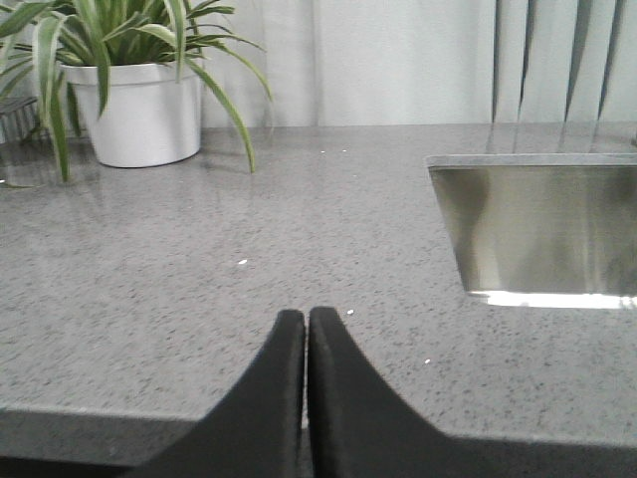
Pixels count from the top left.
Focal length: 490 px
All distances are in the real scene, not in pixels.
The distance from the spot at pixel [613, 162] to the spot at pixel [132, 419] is 0.628 metres.
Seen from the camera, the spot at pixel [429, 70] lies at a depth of 0.773 metres.
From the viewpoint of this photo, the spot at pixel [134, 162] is 0.642 metres away.
